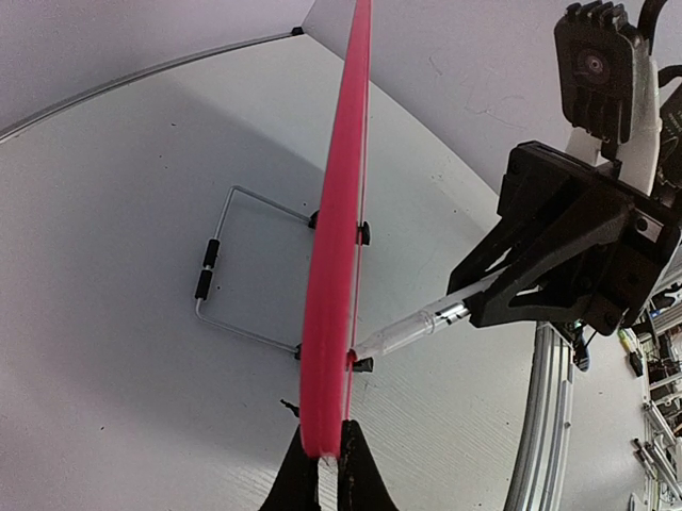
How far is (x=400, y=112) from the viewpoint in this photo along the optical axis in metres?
0.698

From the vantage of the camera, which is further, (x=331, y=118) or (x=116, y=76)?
(x=331, y=118)

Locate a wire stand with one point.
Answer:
(211, 253)

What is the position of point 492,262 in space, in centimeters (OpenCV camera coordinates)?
(6.3, 0.5, 13.2)

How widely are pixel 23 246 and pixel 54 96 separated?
0.213 m

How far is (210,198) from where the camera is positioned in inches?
14.38

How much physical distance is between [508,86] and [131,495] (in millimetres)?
834

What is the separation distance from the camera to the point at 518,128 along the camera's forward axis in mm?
660

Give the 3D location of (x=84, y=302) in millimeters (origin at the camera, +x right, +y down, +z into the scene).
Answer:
(-203, 44, 248)

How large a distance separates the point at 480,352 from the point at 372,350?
0.388 m

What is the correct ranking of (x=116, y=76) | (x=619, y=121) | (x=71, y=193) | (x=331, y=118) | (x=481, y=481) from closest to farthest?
(x=619, y=121) < (x=71, y=193) < (x=481, y=481) < (x=116, y=76) < (x=331, y=118)

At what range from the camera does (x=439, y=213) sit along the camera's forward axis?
56.5cm

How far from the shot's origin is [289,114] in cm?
51.1

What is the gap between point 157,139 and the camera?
37.0 centimetres

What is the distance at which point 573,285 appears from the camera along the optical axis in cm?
14.3

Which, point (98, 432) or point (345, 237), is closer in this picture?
point (345, 237)

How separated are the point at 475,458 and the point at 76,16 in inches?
26.73

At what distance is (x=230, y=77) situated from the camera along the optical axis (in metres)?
0.498
